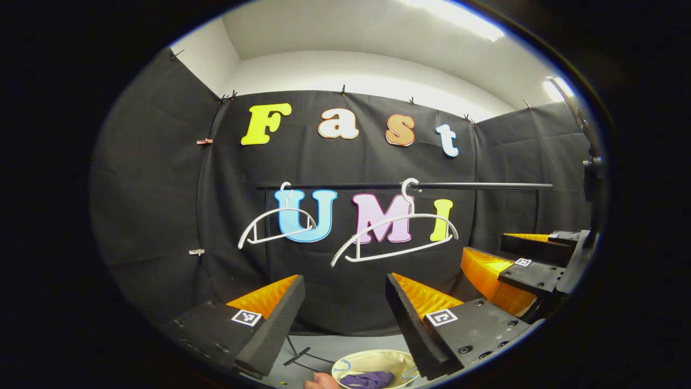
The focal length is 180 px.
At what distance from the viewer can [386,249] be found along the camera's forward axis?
86.6cm

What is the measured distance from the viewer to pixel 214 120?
0.78m

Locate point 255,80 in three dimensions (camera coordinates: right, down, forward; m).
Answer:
(-0.691, -1.013, 0.897)

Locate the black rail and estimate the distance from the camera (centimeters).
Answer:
[474, 186], 29.3 centimeters

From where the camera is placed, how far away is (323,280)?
2.681 ft

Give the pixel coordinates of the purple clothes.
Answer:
(367, 380)

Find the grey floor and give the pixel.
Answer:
[330,348]

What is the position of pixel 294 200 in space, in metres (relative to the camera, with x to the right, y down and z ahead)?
(-0.260, 0.026, 0.853)

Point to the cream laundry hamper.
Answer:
[353,361]

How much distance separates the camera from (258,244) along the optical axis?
816mm

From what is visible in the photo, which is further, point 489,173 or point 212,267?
point 489,173

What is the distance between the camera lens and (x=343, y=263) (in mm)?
834

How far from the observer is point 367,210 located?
0.87 meters

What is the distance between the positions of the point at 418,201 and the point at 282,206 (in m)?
0.74

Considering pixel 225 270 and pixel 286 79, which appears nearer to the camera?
pixel 225 270

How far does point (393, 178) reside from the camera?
943 millimetres

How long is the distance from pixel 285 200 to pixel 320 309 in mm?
751

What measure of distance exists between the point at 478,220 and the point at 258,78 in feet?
6.63

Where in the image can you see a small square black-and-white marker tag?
[247,316]

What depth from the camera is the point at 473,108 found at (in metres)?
1.14

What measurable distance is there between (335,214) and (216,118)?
41.84 inches
